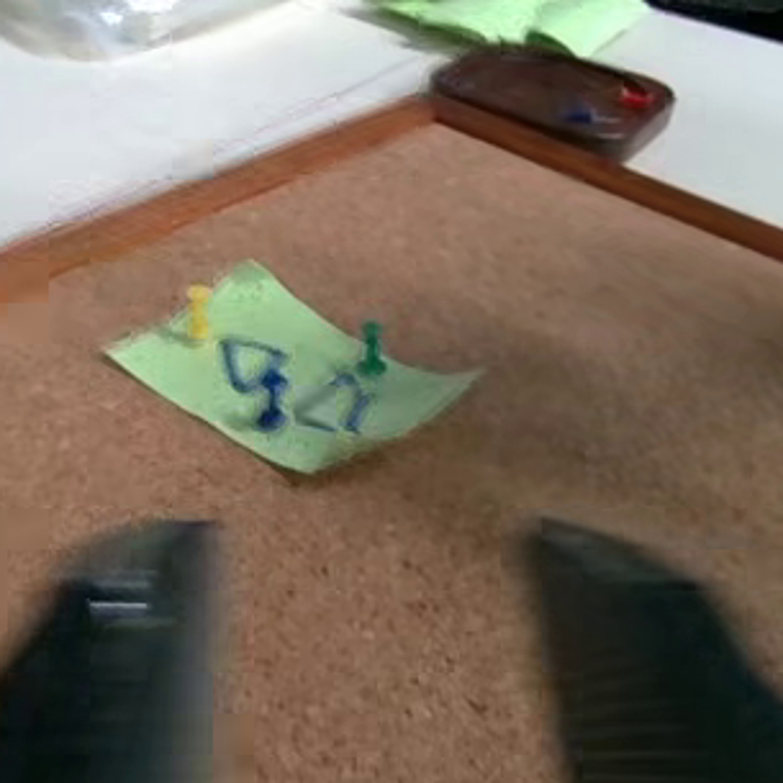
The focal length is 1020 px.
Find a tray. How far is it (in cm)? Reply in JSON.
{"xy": [555, 101], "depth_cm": 40.1}
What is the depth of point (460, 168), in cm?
34.9
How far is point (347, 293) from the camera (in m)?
0.280
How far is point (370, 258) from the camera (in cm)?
29.6
